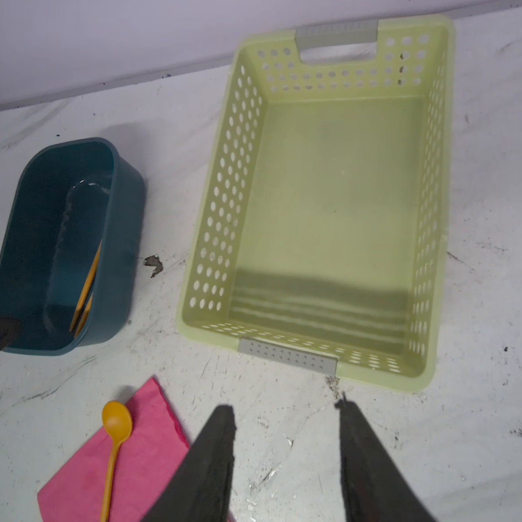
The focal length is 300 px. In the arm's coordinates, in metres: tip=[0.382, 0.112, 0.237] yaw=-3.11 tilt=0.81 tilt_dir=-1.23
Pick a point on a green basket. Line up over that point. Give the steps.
Green basket: pixel (315, 264)
Spot straight below the gripper: (334, 375)
Error right in the picture ≈ -0.026 m
Error up in the picture ≈ 0.098 m
Picture right, in the arm's axes = (cos(yaw), sin(yaw)) = (cos(-3.11), sin(-3.11)) = (-1.000, -0.032)
Picture up, in the arm's axes = (-sin(yaw), cos(yaw)) = (0.032, -1.000)
Move = error right × picture right + error up × picture up = -0.026 × (-1.000, -0.032) + 0.098 × (0.032, -1.000) = (0.029, -0.097) m
New position = tip + move = (0.382, 0.112) + (0.029, -0.097) = (0.411, 0.015) m
Length of the move = √(0.029² + (-0.097)²) = 0.101 m
Lined up before the move (within 0.02 m)? 0.101 ≥ 0.02, so no
